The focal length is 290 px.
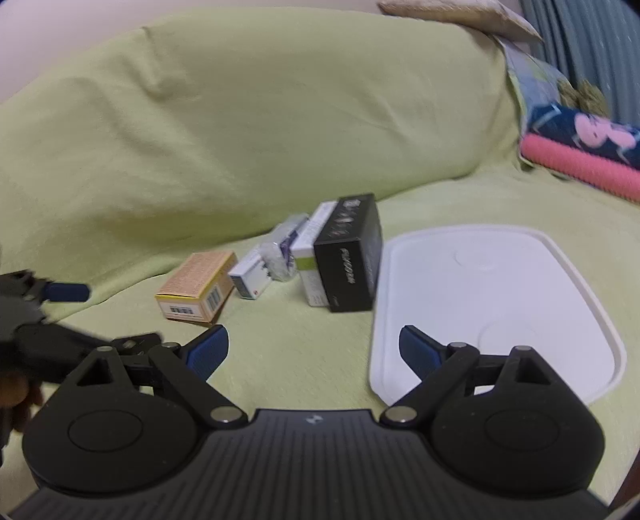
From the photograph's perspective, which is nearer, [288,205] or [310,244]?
[310,244]

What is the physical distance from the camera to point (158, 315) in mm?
361

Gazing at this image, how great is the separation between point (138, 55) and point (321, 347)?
539 millimetres

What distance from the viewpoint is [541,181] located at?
57.5cm

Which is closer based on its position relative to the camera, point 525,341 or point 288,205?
point 525,341

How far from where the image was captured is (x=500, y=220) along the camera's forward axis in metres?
0.399

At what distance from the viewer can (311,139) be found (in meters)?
0.494

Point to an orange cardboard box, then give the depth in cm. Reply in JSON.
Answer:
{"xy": [196, 285], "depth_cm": 33.9}

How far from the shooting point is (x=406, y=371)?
207 mm

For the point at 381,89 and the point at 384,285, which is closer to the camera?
the point at 384,285

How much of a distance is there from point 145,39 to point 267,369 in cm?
55.8

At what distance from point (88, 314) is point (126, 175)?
0.769ft

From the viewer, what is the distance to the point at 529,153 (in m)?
0.686

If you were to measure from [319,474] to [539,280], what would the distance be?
0.317m

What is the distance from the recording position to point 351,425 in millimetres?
55

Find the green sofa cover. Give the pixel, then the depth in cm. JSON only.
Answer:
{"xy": [280, 340], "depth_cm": 28.2}

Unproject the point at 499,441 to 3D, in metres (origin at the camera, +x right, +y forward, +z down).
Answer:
(0.037, 0.042, 0.037)

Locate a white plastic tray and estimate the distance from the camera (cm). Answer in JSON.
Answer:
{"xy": [560, 304], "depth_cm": 21.1}

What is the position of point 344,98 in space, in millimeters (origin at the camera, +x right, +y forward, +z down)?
(58, 487, -285)

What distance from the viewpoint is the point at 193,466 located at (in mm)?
40
